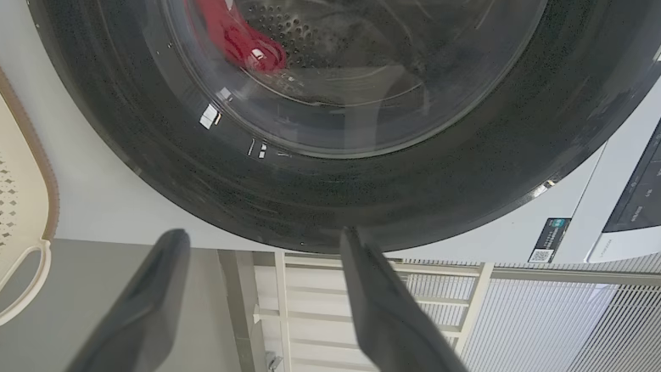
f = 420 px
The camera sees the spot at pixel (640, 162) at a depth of 0.40 m.
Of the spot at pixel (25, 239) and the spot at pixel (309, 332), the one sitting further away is the spot at pixel (309, 332).
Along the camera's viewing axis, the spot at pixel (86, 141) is 0.40 m out.
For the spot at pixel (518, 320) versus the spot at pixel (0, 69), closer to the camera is the spot at pixel (0, 69).
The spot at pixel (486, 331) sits 1.85 m from the camera.
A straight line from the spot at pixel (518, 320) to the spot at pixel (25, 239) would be 1.83 m long.
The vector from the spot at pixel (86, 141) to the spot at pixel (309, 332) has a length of 1.42 m.
